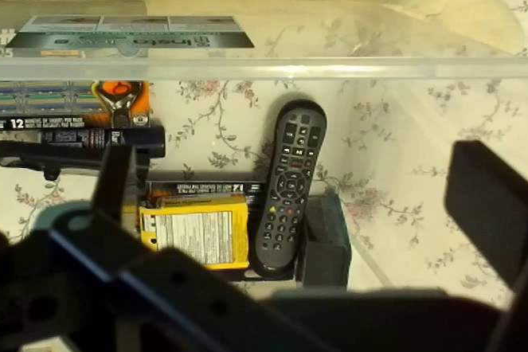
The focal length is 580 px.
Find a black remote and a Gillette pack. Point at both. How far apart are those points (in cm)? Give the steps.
Black remote: at (290, 184), depth ≈ 58.3 cm
Gillette pack: at (41, 104), depth ≈ 56.6 cm
Difference across the image ≈ 25.7 cm
Depth difference = 58.3 − 56.6 = 1.7 cm
Distance = √(difference across the image² + depth difference²) = √(25.7² + 1.7²) = 25.8 cm
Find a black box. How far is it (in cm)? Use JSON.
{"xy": [326, 249], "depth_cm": 55.9}
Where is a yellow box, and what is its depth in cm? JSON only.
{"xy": [201, 232], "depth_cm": 59.8}
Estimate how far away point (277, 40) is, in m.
0.454
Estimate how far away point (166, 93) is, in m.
0.593
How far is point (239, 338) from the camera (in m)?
0.078
